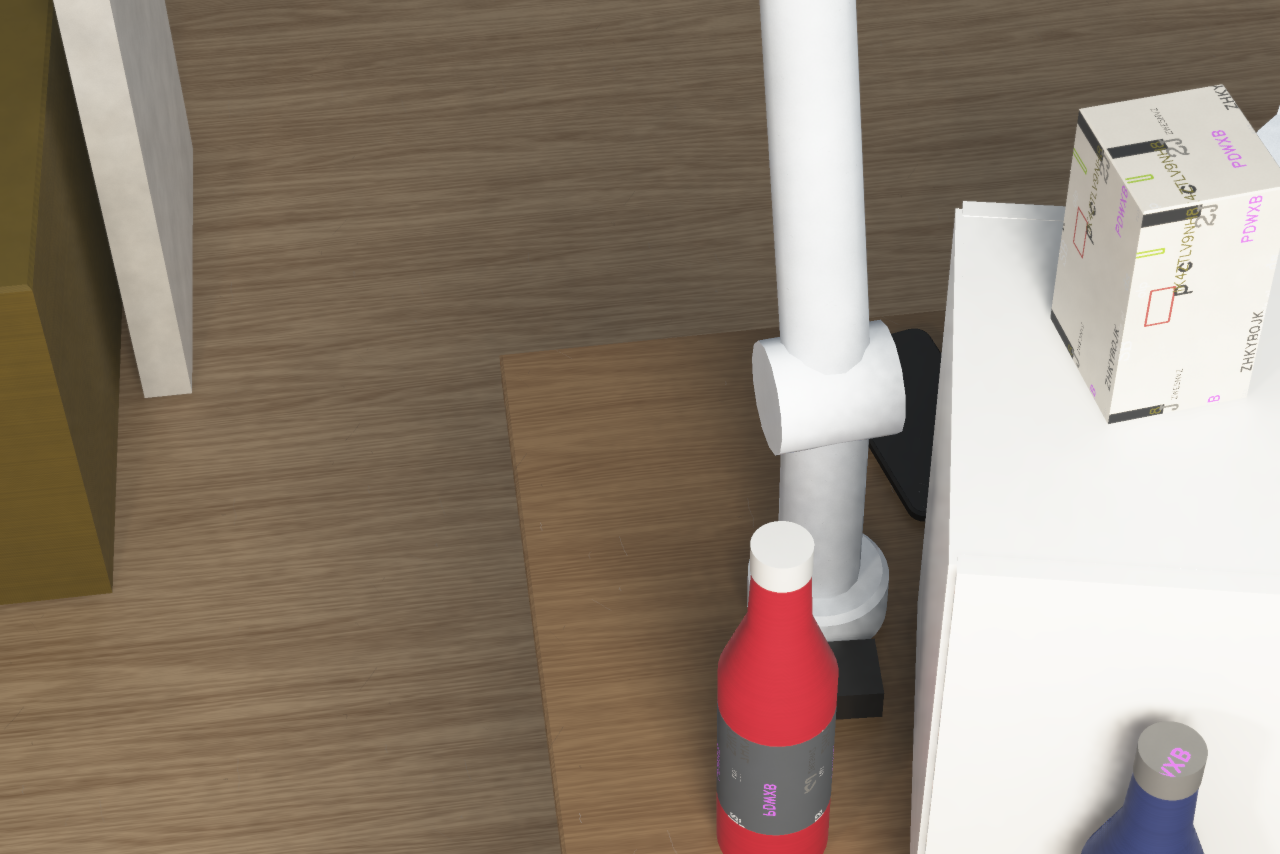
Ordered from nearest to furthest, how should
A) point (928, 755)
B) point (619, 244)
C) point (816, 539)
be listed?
1. point (928, 755)
2. point (816, 539)
3. point (619, 244)

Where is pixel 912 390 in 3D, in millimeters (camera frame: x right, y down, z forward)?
(172, -23, 1523)

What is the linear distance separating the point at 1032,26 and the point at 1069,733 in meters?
1.946

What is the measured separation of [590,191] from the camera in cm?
271.7

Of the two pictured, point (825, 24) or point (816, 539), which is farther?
point (816, 539)

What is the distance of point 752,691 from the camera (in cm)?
117.8

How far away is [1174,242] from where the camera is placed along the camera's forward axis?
1018 millimetres

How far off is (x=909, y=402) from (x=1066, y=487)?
454 millimetres

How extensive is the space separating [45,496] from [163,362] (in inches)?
11.55

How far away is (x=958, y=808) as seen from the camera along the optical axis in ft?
3.763

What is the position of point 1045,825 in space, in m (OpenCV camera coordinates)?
(0.193, 0.189, 1.149)

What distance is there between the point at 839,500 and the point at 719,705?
15.8 cm

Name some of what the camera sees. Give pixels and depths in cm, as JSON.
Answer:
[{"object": "box", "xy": [1166, 252], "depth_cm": 102.1}]

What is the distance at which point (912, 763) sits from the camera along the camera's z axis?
52.34 inches

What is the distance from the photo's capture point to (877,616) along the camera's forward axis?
1.379m

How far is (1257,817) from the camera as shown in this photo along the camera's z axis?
3.700 feet

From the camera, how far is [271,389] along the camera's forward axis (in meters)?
2.502

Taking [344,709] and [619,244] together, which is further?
[619,244]
